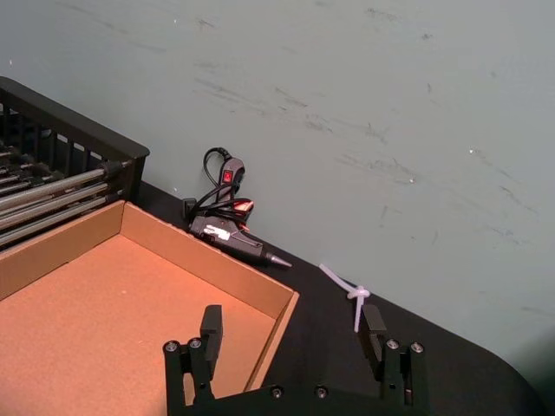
The brown box at (207, 259) is how far from the point at (511, 353) in cm? about 37.3 cm
At what distance from the camera does the black glue gun at (227, 229) appear in cm? about 38.6 cm
what depth is the point at (38, 130) at
I need it in cm. about 36.3 cm
Now determine: the brown box at (207, 259) or the point at (511, 353), which is farther from the camera? the point at (511, 353)
